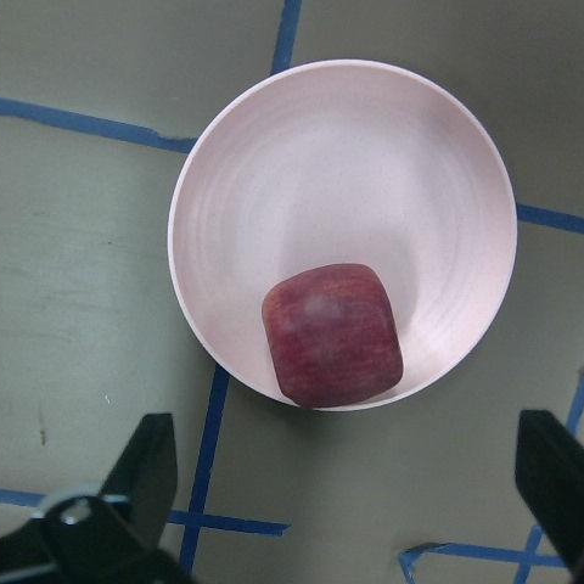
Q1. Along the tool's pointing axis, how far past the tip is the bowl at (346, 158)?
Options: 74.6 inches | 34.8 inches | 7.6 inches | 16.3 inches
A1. 7.6 inches

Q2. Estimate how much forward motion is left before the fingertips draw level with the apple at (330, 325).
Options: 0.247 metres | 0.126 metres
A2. 0.126 metres

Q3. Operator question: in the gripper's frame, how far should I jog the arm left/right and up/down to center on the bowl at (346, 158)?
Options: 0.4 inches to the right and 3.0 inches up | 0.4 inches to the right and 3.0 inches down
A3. 0.4 inches to the right and 3.0 inches up

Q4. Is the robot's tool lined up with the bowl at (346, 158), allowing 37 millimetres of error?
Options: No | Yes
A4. No

